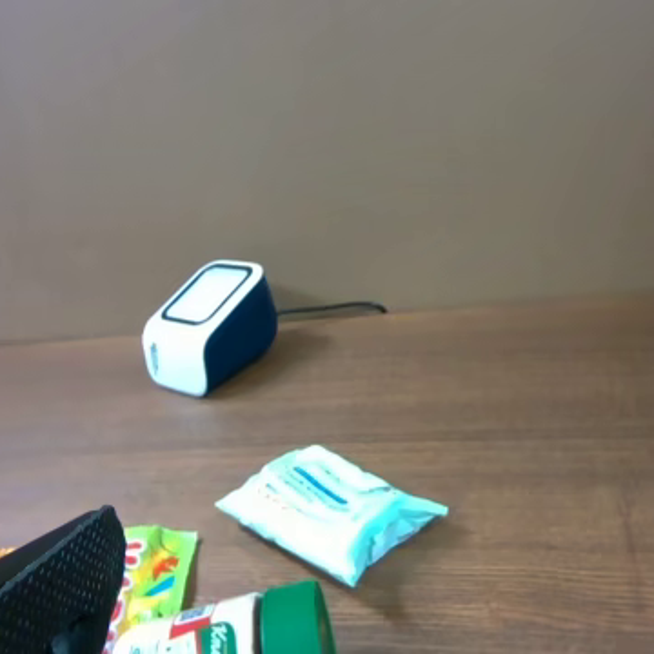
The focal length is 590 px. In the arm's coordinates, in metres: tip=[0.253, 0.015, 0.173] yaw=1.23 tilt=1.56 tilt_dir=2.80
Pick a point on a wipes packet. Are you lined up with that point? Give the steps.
Wipes packet: at (317, 505)
Where the gripper would land if lowered vertically: below the image
Gap right in the image ≈ -0.076 m
Gap up in the image ≈ 0.197 m
Image right, in the arm's axes = (cos(yaw), sin(yaw)) = (cos(1.23), sin(1.23)) = (0.334, 0.942)
Image up, in the arm's axes = (-sin(yaw), cos(yaw)) = (-0.942, 0.334)
Move = gap right · image right + gap up · image up = -0.076 · (0.334, 0.942) + 0.197 · (-0.942, 0.334) = (-0.211, -0.006) m
Goal = tip + move = (0.253, 0.015) + (-0.211, -0.006) = (0.042, 0.009) m
Length of the move = √((-0.211)² + (-0.006)²) = 0.211 m
Lined up (within 0.02 m)? 0.211 ≥ 0.02, so no
